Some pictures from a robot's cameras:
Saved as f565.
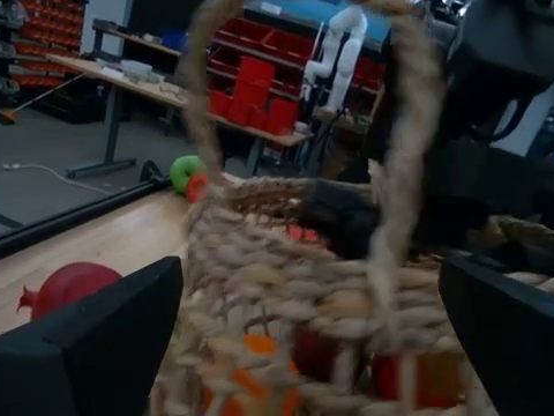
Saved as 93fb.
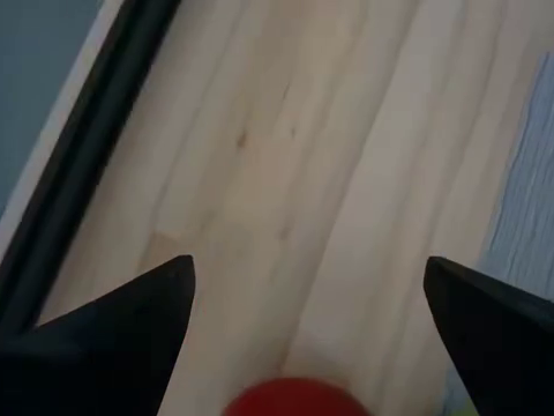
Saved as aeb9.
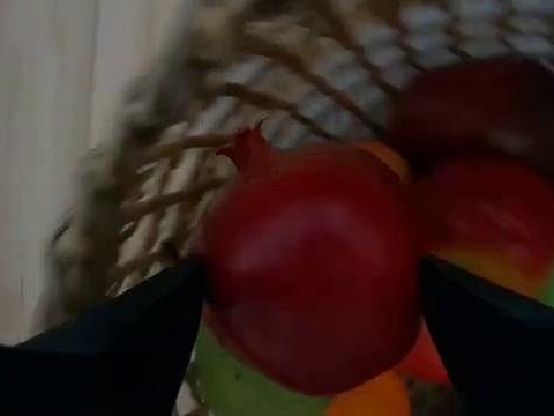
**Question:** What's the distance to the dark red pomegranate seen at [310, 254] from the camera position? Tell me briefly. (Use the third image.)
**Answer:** It's about 0.3 ft away.

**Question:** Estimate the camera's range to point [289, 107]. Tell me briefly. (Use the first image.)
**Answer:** Point [289, 107] sits about 7.5 ft away.

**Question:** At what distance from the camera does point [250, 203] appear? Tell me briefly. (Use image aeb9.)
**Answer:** Somewhere near 0.3 ft.

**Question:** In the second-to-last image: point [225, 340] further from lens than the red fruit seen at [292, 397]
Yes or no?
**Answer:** yes

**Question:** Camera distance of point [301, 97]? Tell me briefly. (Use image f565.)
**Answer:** 8.1 ft, roughly.

